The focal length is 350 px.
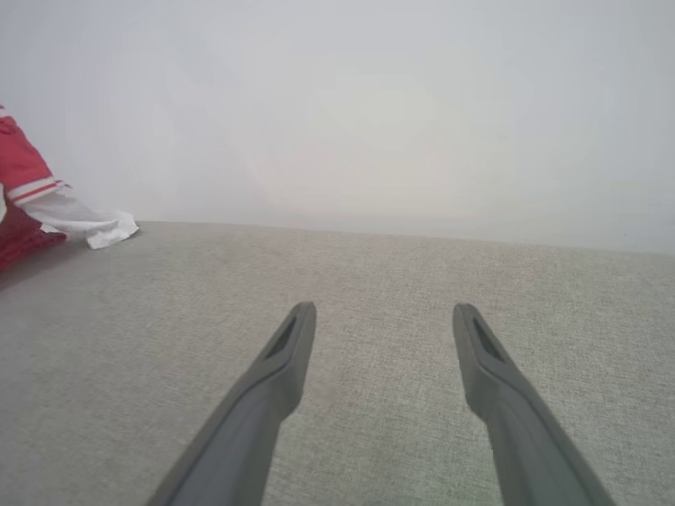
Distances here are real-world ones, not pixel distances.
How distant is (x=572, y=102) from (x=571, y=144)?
4.7 centimetres

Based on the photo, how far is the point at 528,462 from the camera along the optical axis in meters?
0.060

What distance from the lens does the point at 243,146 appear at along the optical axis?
22.19 inches

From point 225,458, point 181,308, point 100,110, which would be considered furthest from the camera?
point 100,110

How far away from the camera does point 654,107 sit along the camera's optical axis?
32.2 cm

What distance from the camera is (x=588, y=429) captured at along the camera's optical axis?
0.489 feet

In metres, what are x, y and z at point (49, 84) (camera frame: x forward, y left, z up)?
(0.654, 0.504, 0.296)

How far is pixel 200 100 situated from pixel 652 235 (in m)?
0.650

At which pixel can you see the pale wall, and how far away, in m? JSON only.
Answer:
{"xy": [380, 105], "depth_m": 0.443}

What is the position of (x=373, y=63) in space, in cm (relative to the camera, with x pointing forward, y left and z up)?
(42.0, -4.5, 23.1)

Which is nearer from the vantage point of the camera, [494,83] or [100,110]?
[494,83]

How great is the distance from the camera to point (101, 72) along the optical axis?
1.939 ft

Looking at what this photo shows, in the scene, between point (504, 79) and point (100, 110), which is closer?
point (504, 79)

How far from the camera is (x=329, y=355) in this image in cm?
21.9

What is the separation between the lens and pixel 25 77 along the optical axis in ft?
2.198

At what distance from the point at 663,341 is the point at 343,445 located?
0.193 metres

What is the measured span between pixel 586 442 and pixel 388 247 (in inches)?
8.50

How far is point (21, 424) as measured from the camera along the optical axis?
0.740 feet
